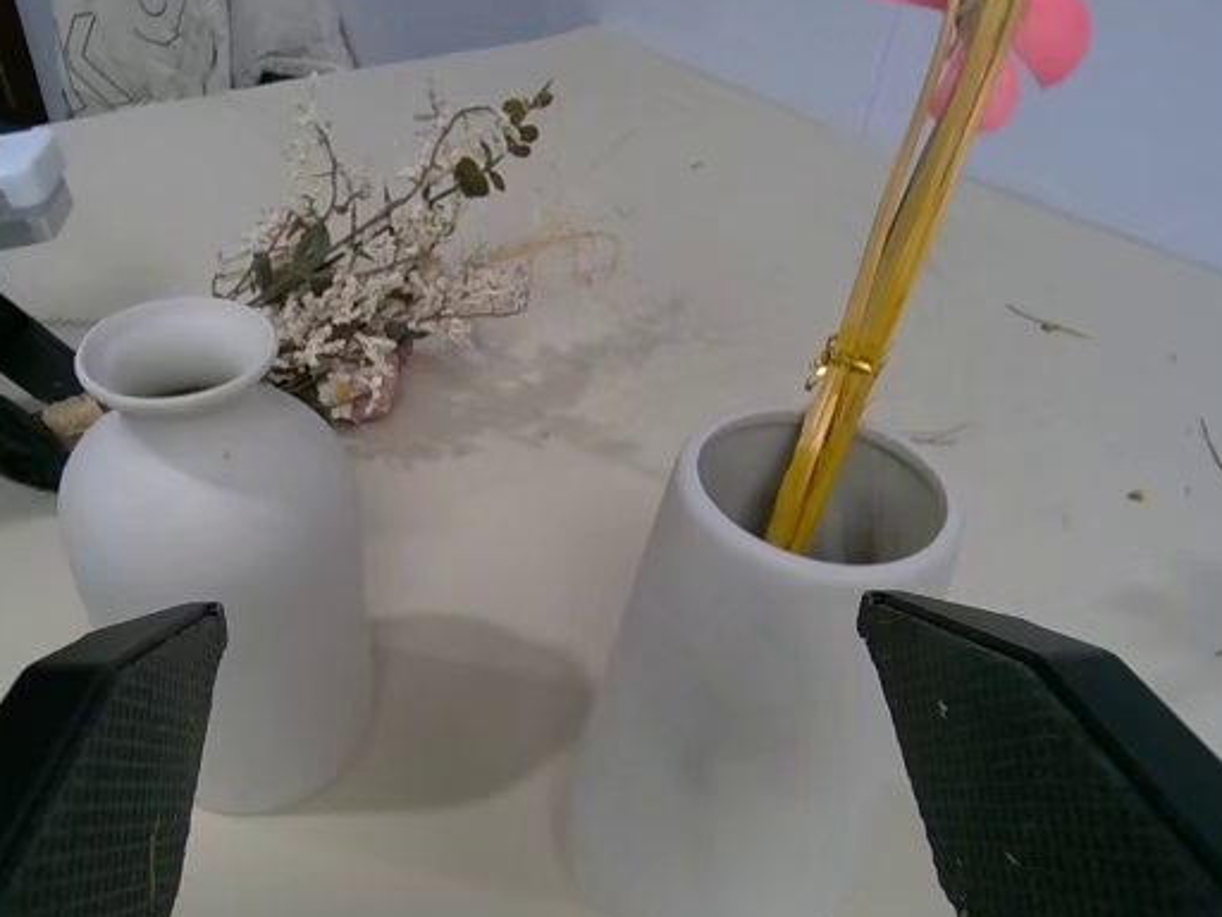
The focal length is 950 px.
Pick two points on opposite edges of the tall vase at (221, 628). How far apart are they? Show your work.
Actual span ≈ 14.3 cm
Edges: (185, 298), (242, 811)
Apparent span = √((242 − 185)² + (811 − 298)²) = 516 px
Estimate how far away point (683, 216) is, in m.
0.597
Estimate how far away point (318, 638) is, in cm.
24.2
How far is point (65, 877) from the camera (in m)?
0.064
